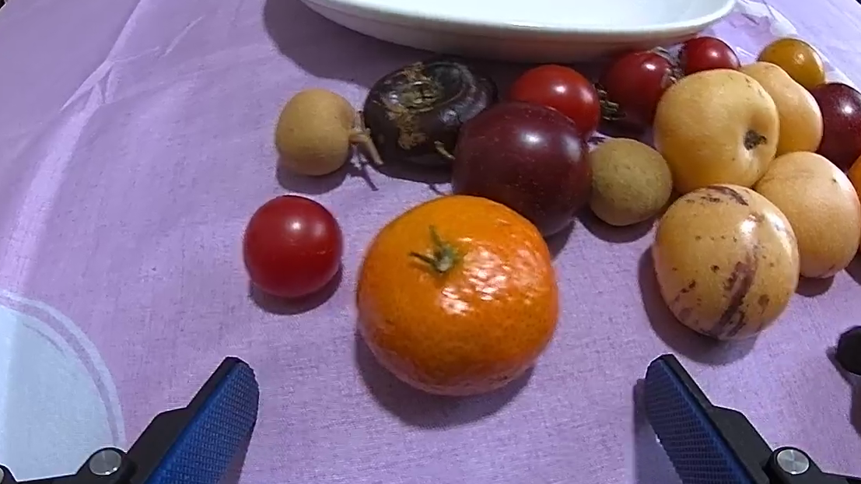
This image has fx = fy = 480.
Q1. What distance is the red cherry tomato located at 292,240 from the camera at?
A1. Approx. 11.4 centimetres

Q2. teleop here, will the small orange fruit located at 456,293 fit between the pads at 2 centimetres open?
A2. Nope

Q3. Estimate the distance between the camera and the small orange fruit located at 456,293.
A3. Approx. 9.0 centimetres

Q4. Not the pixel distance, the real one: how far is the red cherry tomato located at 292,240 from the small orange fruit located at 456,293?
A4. Approx. 4.8 centimetres

